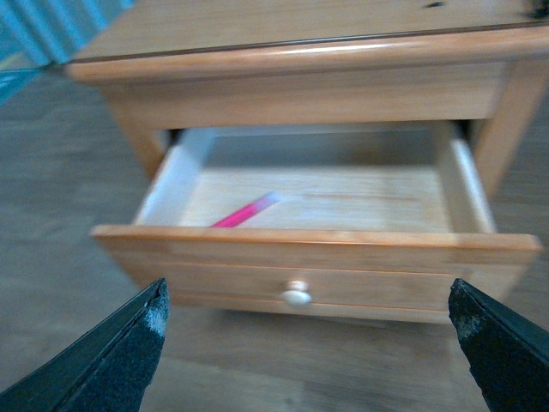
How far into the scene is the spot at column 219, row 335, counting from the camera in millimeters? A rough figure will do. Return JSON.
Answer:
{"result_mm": 652}
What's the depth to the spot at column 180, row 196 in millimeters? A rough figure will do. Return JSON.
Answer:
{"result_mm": 444}
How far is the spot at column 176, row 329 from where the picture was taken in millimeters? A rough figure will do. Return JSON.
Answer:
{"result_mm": 672}
